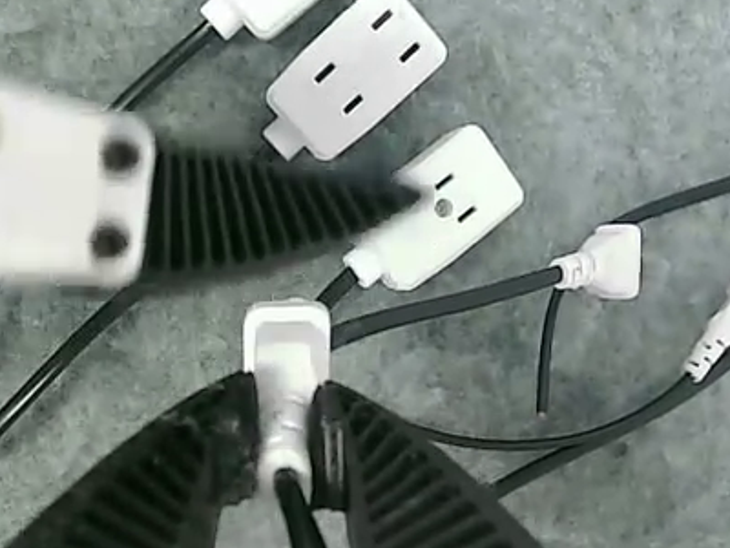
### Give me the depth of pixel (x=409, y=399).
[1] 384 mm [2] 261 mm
[2] 261 mm

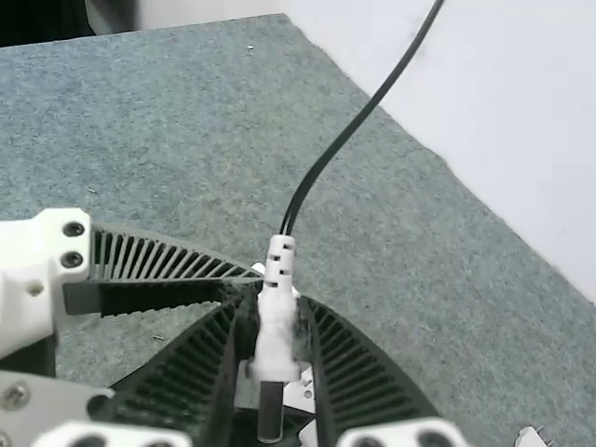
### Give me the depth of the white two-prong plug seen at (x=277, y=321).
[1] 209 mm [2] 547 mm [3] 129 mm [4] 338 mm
[3] 129 mm

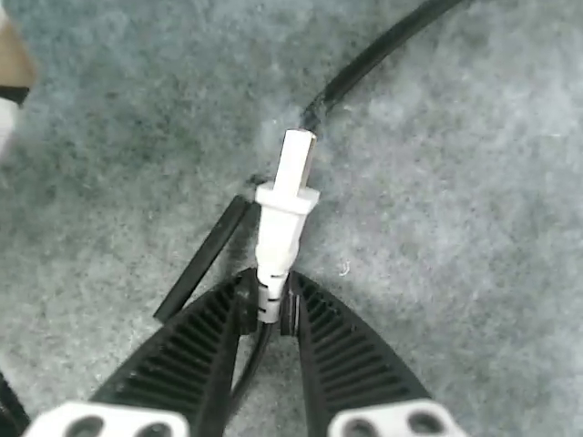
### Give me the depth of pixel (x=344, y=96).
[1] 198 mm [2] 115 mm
[2] 115 mm

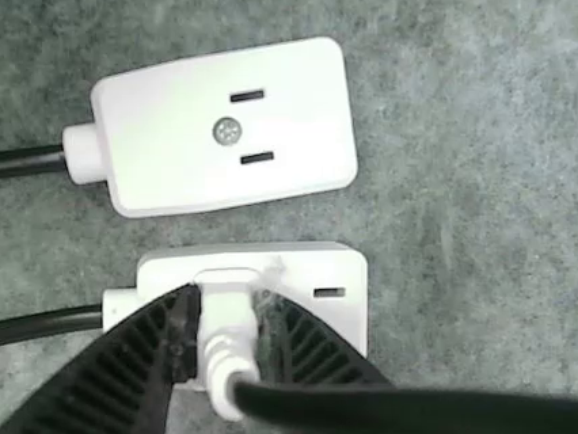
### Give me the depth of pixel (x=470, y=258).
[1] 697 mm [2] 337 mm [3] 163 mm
[3] 163 mm

